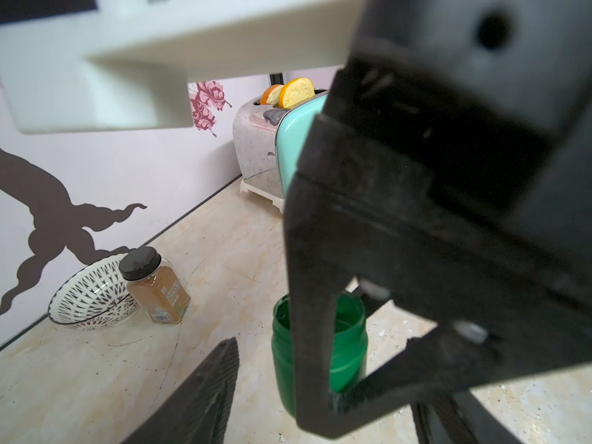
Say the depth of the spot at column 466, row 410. around 63 mm
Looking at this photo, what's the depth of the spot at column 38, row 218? around 432 mm
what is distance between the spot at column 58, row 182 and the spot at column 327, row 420 around 549 mm
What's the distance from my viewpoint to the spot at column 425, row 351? around 62 mm
